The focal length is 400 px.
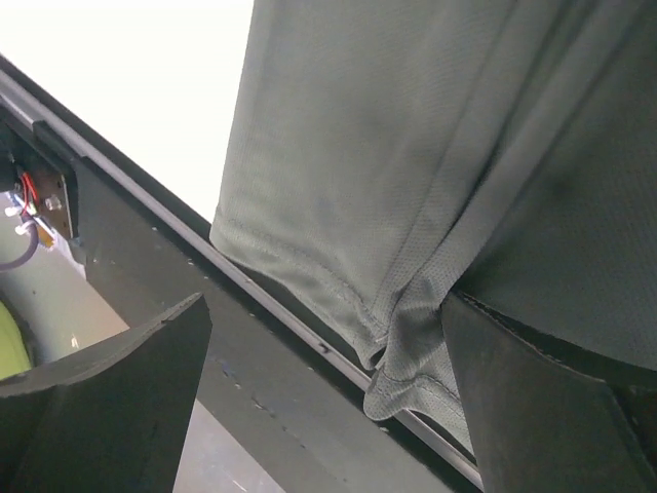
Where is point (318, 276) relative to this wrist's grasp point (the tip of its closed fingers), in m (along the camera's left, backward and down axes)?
(0.002, -0.027, -0.006)

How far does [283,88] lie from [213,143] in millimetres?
65

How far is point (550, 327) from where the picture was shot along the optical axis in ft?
0.43

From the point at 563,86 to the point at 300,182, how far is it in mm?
97

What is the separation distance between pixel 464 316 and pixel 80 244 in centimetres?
33.4

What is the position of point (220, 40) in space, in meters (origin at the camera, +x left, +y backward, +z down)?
(0.047, -0.176, -0.092)

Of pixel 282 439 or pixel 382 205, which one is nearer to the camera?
pixel 382 205

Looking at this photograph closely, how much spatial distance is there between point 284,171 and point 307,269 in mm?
44

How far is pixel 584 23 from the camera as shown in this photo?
95 mm

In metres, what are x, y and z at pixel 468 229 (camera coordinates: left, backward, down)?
(-0.046, -0.130, -0.006)

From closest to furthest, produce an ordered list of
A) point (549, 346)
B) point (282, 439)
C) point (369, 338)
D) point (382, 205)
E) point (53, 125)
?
point (549, 346)
point (382, 205)
point (369, 338)
point (282, 439)
point (53, 125)

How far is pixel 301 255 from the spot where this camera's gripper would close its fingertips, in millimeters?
35

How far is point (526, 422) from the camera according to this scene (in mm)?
87

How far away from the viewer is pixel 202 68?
7.42 inches

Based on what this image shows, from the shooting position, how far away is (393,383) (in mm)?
170

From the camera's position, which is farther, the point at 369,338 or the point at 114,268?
the point at 114,268

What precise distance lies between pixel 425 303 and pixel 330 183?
58 mm

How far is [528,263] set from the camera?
0.418 ft

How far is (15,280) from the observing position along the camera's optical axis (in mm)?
526

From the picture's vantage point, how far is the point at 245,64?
15.7 cm

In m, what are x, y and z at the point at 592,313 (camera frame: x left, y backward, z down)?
(-0.082, -0.122, 0.020)

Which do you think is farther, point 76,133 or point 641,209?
point 76,133

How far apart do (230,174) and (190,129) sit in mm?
48

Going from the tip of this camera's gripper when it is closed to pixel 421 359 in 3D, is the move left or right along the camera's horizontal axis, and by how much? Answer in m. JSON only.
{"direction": "right", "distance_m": 0.039}

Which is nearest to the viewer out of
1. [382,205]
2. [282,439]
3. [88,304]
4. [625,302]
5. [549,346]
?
[549,346]

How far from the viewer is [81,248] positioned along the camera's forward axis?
342mm

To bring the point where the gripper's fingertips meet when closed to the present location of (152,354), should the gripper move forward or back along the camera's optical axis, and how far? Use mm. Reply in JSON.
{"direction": "back", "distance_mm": 48}
